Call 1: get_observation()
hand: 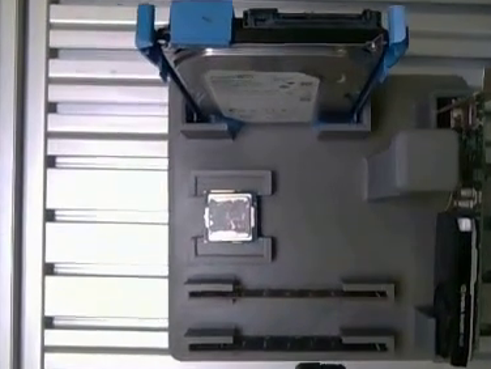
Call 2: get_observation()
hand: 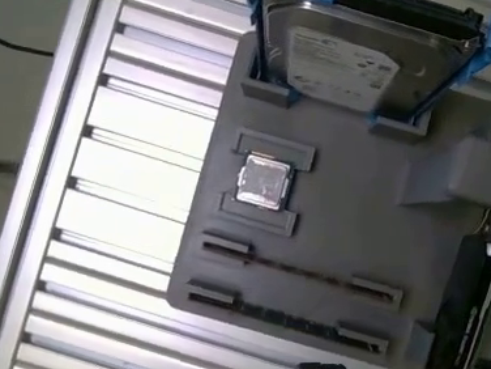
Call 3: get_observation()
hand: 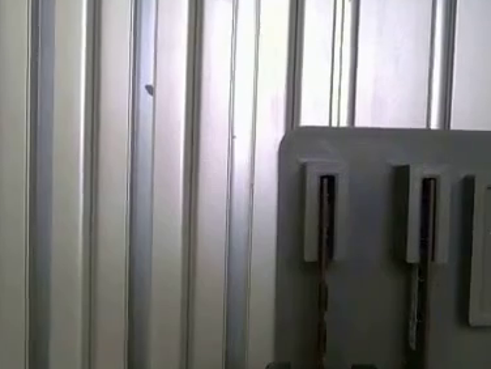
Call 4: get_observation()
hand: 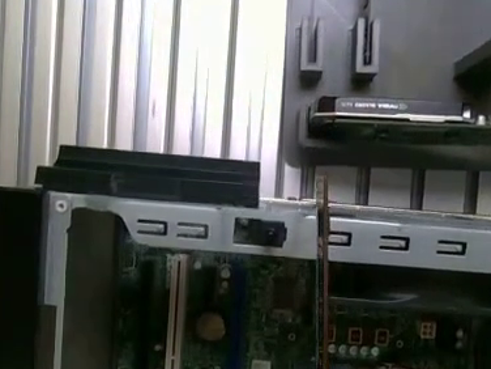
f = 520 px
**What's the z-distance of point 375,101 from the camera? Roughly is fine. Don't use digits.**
twenty-eight centimetres

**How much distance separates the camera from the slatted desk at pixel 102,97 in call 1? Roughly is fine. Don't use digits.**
thirty-nine centimetres

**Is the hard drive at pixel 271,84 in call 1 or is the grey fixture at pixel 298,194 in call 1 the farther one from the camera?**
the grey fixture

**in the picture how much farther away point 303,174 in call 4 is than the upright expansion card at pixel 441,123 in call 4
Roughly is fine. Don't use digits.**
eight centimetres

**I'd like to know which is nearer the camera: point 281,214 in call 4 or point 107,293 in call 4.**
point 281,214 in call 4

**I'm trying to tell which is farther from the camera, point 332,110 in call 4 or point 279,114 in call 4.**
point 279,114 in call 4

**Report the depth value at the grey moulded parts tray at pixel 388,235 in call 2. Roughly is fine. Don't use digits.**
thirty-six centimetres

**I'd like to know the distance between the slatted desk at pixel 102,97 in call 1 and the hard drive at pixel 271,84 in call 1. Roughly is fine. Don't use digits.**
seventeen centimetres

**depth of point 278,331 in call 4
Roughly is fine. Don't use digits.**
thirty-five centimetres

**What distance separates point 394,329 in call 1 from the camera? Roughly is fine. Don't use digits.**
thirty-six centimetres

